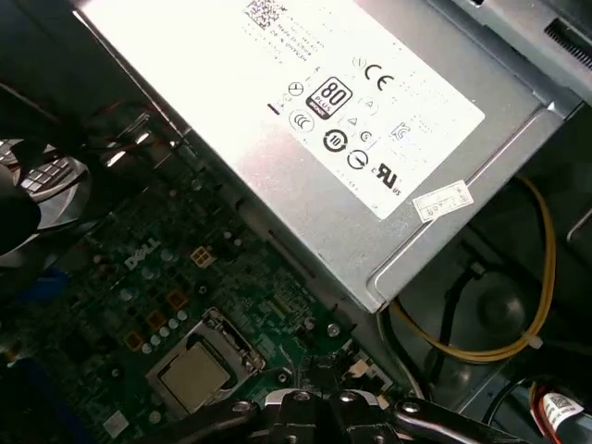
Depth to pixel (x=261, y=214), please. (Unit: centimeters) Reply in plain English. Somewhere near 24.9 centimetres.
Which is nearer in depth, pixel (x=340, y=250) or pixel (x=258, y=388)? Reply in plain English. That's pixel (x=340, y=250).
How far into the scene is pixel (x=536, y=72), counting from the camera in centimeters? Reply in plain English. Close to 10.1 centimetres.
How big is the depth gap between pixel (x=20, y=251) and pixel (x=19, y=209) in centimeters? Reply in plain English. Roughly 3.7 centimetres farther from the camera.
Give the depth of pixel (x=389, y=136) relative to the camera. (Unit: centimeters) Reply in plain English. The depth is 10.2 centimetres.
